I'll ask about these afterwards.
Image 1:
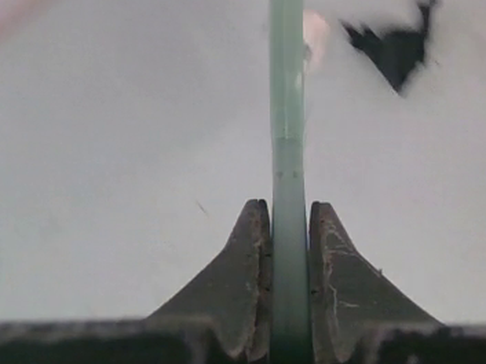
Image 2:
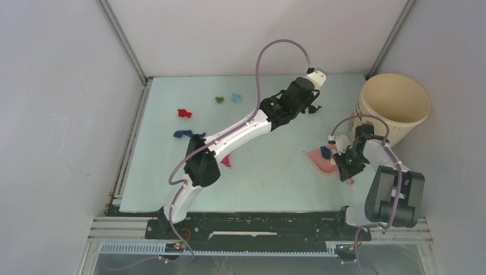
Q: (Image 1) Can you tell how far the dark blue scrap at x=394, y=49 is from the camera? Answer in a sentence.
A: The camera is 38.7 cm from the dark blue scrap at x=394, y=49.
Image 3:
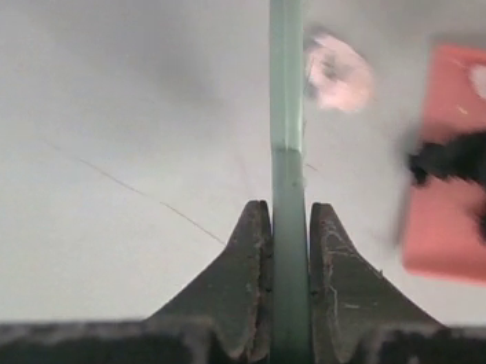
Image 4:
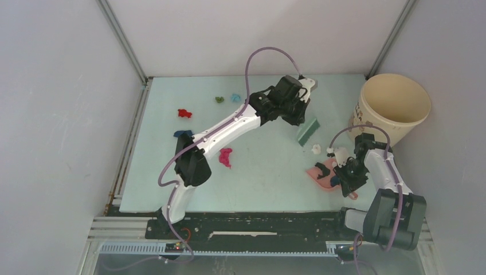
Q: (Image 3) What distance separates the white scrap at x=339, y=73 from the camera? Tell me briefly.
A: Roughly 35.5 cm from the viewpoint.
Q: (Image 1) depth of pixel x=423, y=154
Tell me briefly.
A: 37.6 cm.
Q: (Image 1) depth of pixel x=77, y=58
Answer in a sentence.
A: Its depth is about 48.0 cm.
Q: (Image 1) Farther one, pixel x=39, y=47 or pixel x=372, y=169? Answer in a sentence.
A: I'd go with pixel x=39, y=47.
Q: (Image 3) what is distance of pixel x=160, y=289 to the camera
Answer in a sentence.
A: It's roughly 35.1 cm from the lens.
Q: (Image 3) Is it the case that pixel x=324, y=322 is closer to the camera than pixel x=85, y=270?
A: yes
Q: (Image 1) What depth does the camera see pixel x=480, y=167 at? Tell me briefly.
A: Depth: 36.3 cm.
